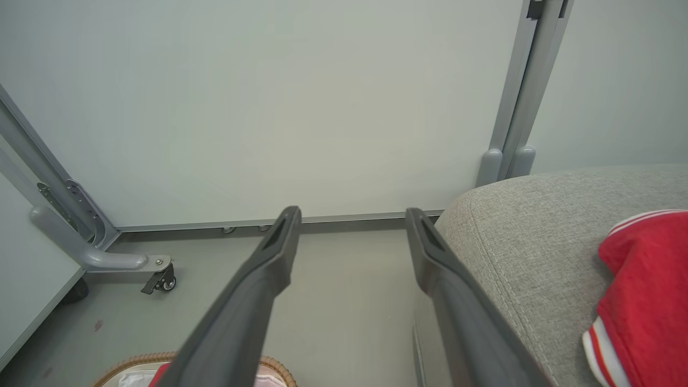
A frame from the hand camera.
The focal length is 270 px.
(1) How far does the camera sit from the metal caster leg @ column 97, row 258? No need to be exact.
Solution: 575 mm from the camera.
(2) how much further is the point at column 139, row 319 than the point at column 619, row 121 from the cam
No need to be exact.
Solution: Around 78 mm deeper.
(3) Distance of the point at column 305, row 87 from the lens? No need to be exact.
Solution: It's about 467 mm away.
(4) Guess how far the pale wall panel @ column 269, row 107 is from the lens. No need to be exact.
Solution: The camera is 490 mm from the pale wall panel @ column 269, row 107.
